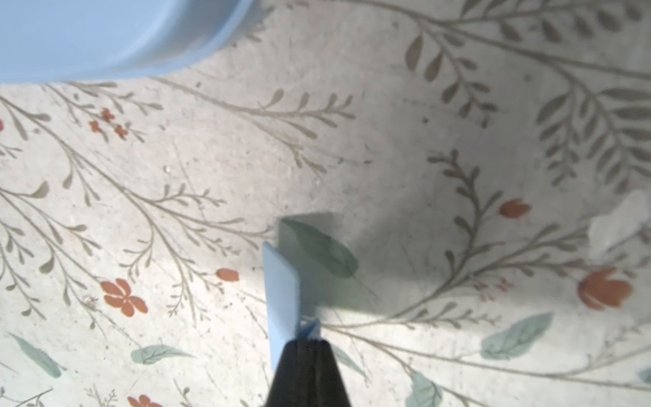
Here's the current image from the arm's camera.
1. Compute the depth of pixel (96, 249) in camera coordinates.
122 mm from the camera.
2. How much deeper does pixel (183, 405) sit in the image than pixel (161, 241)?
43 mm behind.
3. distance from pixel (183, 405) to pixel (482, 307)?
Close to 135 mm.
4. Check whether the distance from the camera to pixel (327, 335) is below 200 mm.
Yes.
